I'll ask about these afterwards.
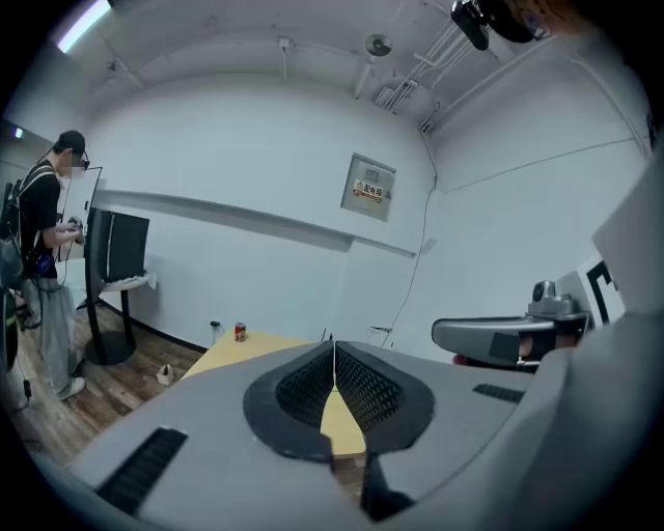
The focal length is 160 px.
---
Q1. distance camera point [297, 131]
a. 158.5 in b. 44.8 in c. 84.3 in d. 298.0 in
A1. b

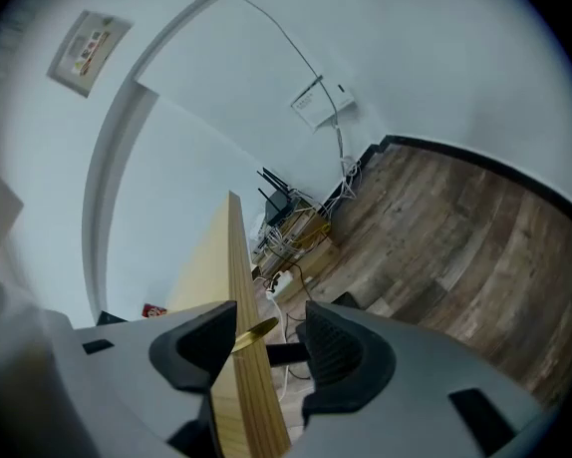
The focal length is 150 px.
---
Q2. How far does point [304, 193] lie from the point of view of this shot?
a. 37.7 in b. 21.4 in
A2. a

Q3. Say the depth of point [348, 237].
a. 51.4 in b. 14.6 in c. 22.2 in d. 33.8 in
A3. d

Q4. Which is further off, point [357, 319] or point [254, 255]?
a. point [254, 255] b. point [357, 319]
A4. a

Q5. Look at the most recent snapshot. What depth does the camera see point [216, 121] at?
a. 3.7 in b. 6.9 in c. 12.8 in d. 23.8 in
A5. d

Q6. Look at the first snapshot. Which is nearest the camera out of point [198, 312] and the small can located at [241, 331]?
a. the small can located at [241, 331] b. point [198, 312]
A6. a

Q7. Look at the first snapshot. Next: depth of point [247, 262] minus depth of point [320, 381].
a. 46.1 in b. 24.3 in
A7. a

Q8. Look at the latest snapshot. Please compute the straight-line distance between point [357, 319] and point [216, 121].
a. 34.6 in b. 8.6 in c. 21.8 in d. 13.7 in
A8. a

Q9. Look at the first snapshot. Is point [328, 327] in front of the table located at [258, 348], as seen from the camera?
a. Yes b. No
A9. b

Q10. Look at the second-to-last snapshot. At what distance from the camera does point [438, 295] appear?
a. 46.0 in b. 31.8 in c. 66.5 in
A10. a

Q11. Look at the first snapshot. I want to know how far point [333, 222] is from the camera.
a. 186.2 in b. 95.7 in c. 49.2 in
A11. c

